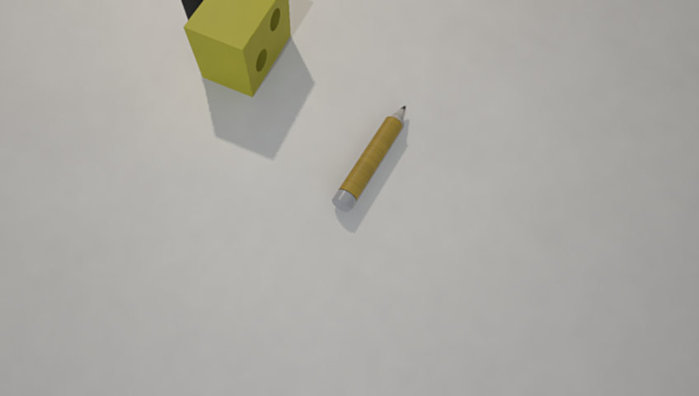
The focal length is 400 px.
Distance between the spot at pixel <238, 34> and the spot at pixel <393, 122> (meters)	0.123
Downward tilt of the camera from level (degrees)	67
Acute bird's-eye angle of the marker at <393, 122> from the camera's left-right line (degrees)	60
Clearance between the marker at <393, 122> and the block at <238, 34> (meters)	0.097
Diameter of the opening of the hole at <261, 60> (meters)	0.017
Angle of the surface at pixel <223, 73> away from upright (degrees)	0
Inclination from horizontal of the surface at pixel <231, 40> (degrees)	1
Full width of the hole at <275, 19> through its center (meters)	0.017
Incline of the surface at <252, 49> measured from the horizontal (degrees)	90
